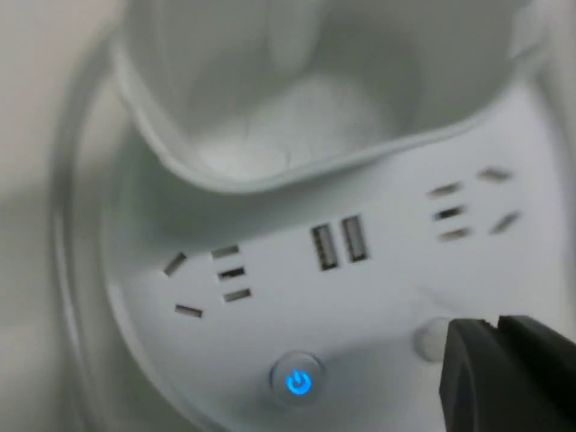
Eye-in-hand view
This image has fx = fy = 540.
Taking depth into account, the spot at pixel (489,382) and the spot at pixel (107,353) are 0.14 m apart.
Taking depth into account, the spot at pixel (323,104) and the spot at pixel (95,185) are 0.08 m apart.
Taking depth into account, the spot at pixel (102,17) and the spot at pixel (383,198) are 0.11 m apart.
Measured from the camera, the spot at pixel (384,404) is 0.16 m away.
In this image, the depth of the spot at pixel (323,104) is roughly 0.16 m.
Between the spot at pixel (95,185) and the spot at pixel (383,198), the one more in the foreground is the spot at pixel (383,198).
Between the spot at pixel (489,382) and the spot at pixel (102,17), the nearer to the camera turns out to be the spot at pixel (489,382).
